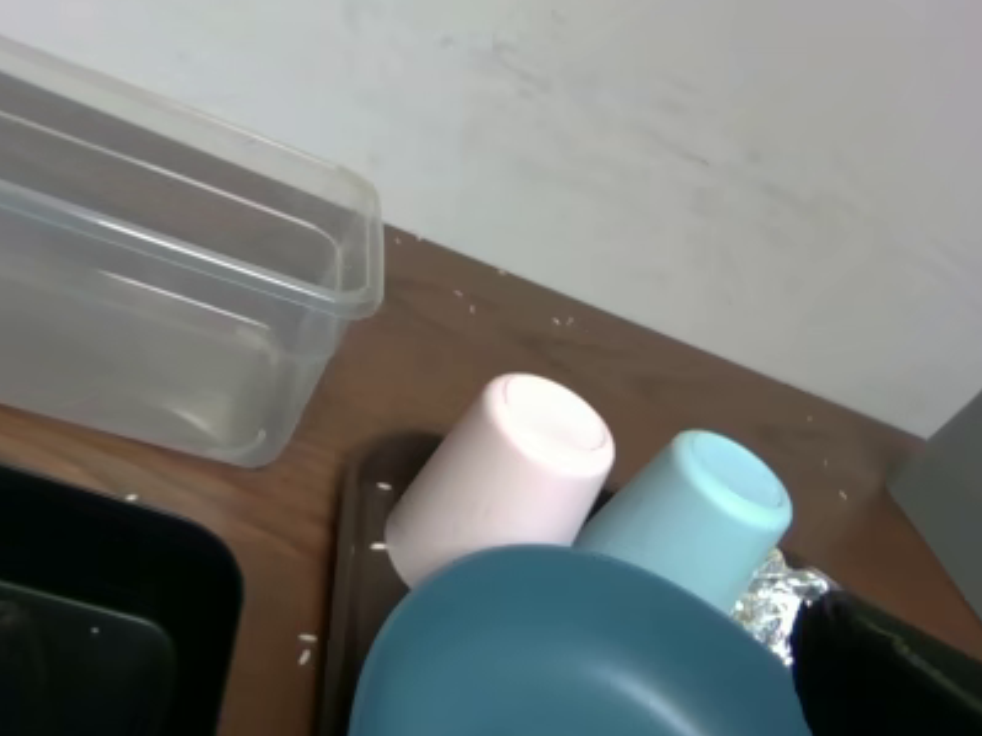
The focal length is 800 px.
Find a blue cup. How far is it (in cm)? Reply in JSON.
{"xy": [695, 523], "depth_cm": 31.5}
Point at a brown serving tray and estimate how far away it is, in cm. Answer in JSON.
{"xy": [367, 587], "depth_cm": 31.3}
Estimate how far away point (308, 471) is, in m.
0.358
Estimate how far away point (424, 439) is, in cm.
40.4
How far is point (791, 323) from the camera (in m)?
0.665
